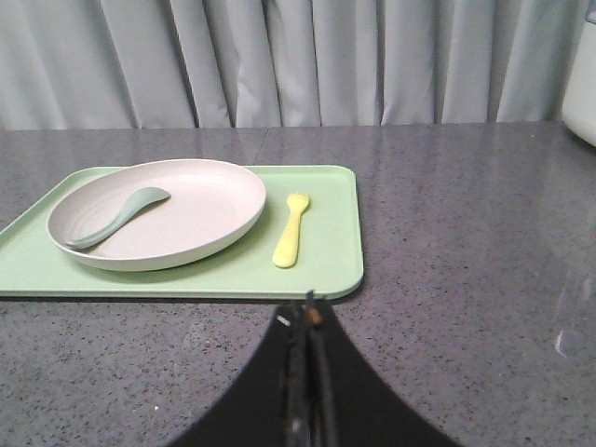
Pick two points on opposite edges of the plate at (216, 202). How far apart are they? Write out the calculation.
Physical size ≈ 21.5 cm
Edge pixels: (49, 233), (265, 197)
Apparent size = √((265 − 49)² + (233 − 197)²) = 219 px
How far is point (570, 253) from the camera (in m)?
0.428
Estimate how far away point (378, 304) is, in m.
0.377
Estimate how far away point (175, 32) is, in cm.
74.8
